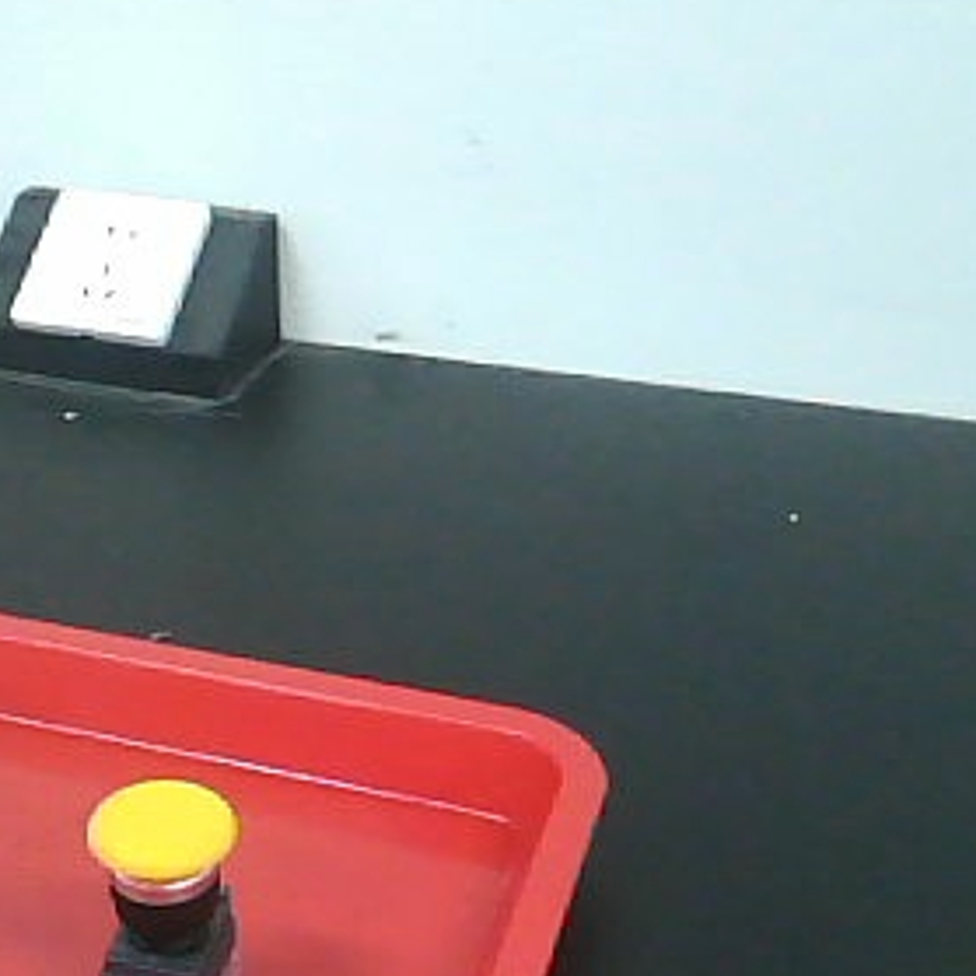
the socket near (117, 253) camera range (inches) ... 35
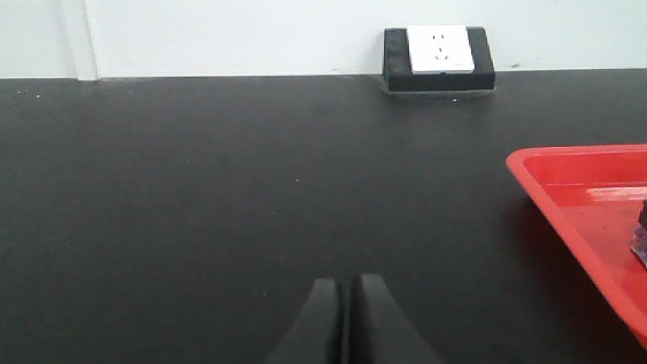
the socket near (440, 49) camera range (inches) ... 31
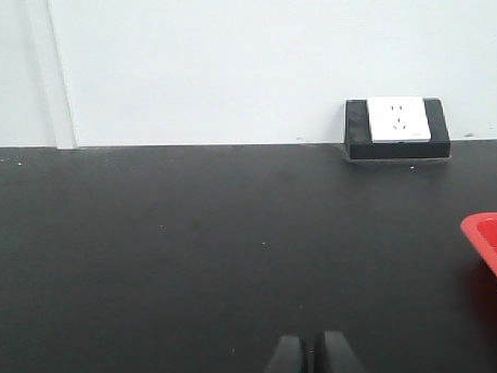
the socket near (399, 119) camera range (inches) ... 31
